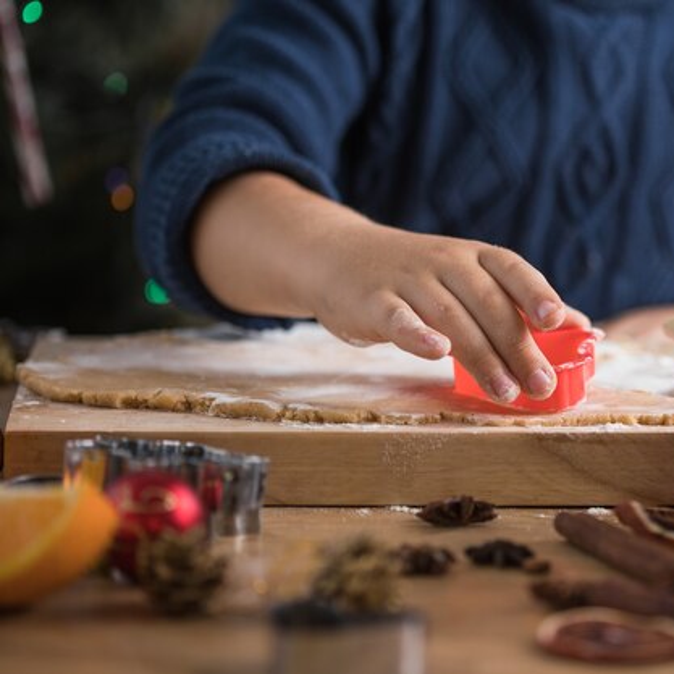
Along whichever side is longest, how long is the metal cookie cutter at (186,463)? Say it as you would aloud.
nine centimetres
How far is the metal cookie cutter at (186,463) from me, looking through this camera? Say it as you would aloud.
ninety-one centimetres
